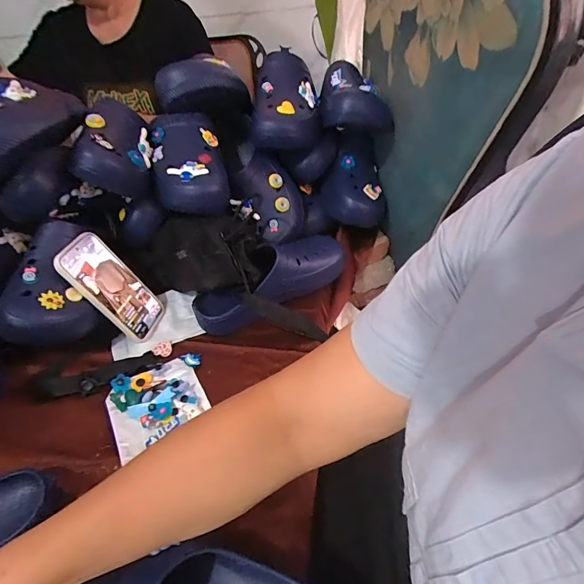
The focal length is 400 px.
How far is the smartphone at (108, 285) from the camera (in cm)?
57.4
